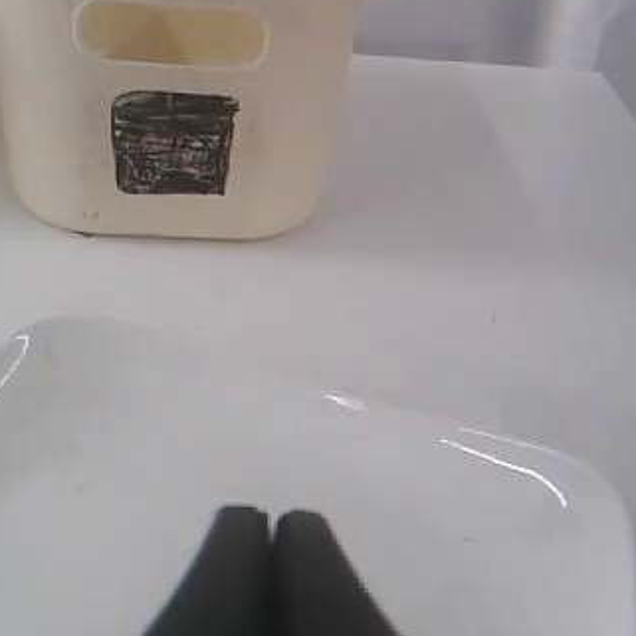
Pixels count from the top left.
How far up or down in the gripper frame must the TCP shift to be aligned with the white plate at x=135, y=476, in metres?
Move the gripper 0.105 m down.
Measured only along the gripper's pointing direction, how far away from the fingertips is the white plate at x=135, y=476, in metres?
Close to 0.208 m.
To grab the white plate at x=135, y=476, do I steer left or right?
I'm going with left.
